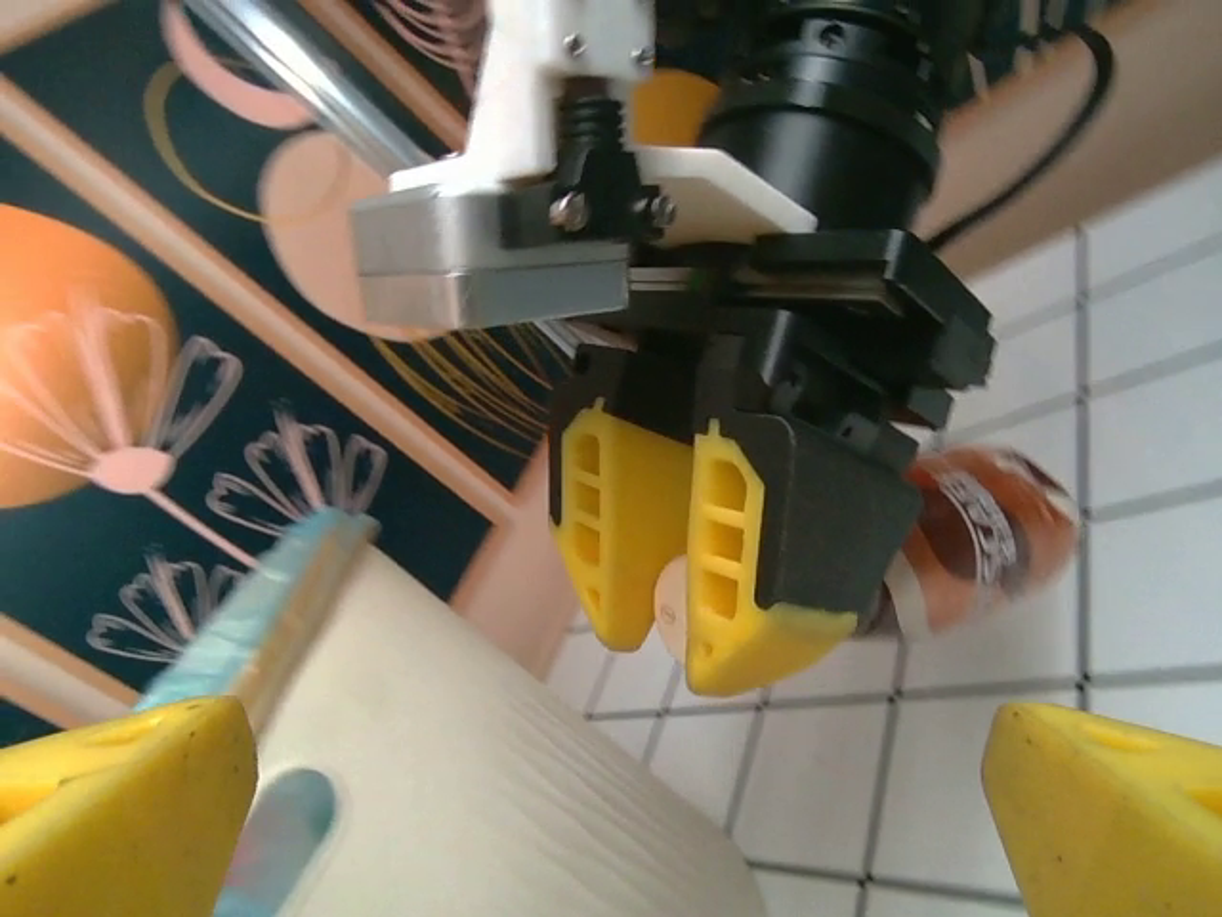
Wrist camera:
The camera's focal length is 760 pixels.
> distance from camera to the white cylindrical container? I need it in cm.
29.8
